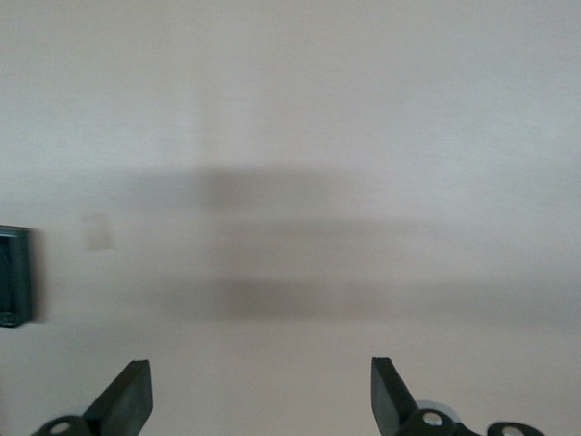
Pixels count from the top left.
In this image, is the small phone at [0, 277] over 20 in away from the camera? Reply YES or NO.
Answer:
NO.
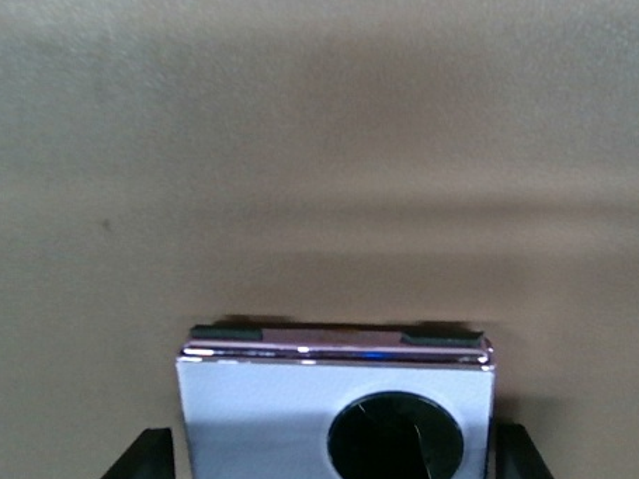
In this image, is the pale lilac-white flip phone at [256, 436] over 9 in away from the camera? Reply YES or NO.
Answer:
NO.
